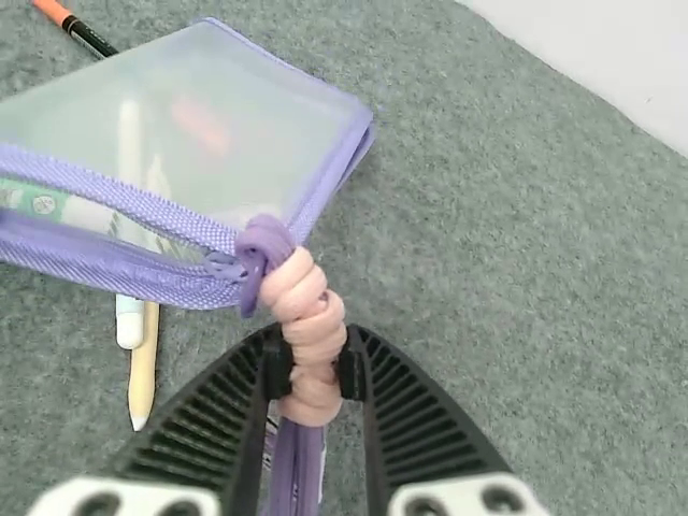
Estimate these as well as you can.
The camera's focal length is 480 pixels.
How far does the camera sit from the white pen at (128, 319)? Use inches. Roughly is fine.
Somewhere near 9 in.
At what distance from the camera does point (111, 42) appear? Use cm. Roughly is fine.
The depth is 31 cm.
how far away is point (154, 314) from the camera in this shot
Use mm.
Looks like 240 mm.
